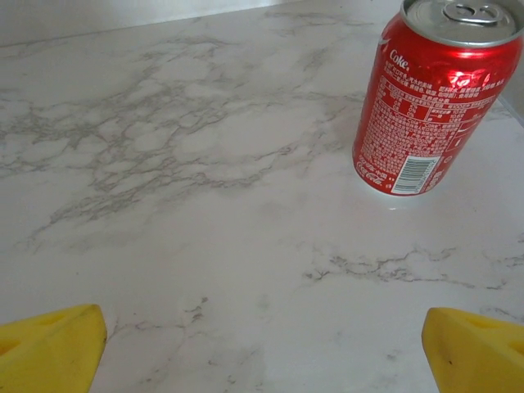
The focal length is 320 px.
Along the approach vector, what's the offset from the TCP to the red soda can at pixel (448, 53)? Measure in centimeters.
Answer: about 8.5 centimetres
Whether the red soda can is to the gripper's right. Write 1 for yes and 0 for no.
Answer: 1
Using the camera on my hand, how far up or down is the red soda can from where I point? Measure in centimeters.
Answer: 7.1 centimetres up
